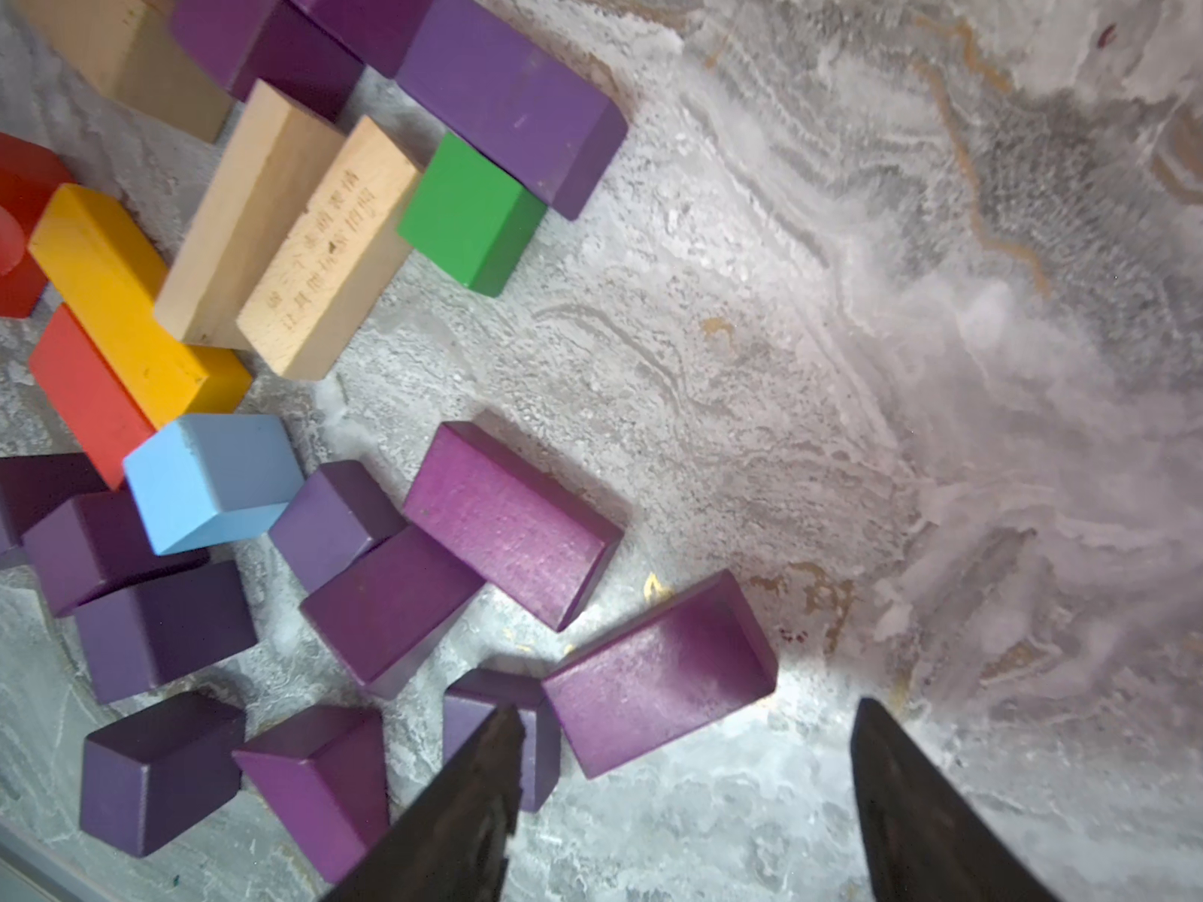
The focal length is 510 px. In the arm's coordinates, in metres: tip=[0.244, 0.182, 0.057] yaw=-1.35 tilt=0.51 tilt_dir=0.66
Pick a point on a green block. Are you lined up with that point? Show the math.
Green block: pixel (470, 220)
Going straight down, the gripper lands at: (712, 655)
Offset right in the picture ≈ -0.067 m
Offset up in the picture ≈ 0.107 m
Picture right, in the arm's axes = (cos(yaw), sin(yaw)) = (cos(-1.35), sin(-1.35)) = (0.219, -0.976)
Picture up, in the arm's axes = (-sin(yaw), cos(yaw)) = (0.976, 0.219)
Move = offset right × picture right + offset up × picture up = -0.067 × (0.219, -0.976) + 0.107 × (0.976, 0.219) = (0.090, 0.089) m
New position = tip + move = (0.244, 0.182) + (0.090, 0.089) = (0.334, 0.271) m
Length of the move = √(0.090² + 0.089²) = 0.127 m
Lined up (within 0.02 m)? 0.127 ≥ 0.02, so no
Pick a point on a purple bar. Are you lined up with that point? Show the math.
Purple bar: pixel (686, 665)
Going straight down, the gripper lands at: (712, 655)
Offset right in the picture ≈ -0.007 m
Offset up in the picture ≈ -0.003 m
Picture right, in the arm's axes = (cos(yaw), sin(yaw)) = (cos(-1.35), sin(-1.35)) = (0.219, -0.976)
Picture up, in the arm's axes = (-sin(yaw), cos(yaw)) = (0.976, 0.219)
Move = offset right × picture right + offset up × picture up = -0.007 × (0.219, -0.976) + (-0.003) × (0.976, 0.219) = (-0.004, 0.006) m
New position = tip + move = (0.244, 0.182) + (-0.004, 0.006) = (0.240, 0.188) m
Length of the move = √((-0.004)² + 0.006²) = 0.007 m
Lined up (within 0.02 m)? 0.007 < 0.02, so yes
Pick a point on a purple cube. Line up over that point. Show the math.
Purple cube: pixel (485, 502)
Going straight down, the gripper lands at: (712, 655)
Offset right in the picture ≈ -0.065 m
Offset up in the picture ≈ 0.035 m
Picture right, in the arm's axes = (cos(yaw), sin(yaw)) = (cos(-1.35), sin(-1.35)) = (0.219, -0.976)
Picture up, in the arm's axes = (-sin(yaw), cos(yaw)) = (0.976, 0.219)
Move = offset right × picture right + offset up × picture up = -0.065 × (0.219, -0.976) + 0.035 × (0.976, 0.219) = (0.020, 0.071) m
New position = tip + move = (0.244, 0.182) + (0.020, 0.071) = (0.264, 0.253) m
Length of the move = √(0.020² + 0.071²) = 0.074 m
Lined up to begin with (within 0.02 m)? 0.074 ≥ 0.02, so no
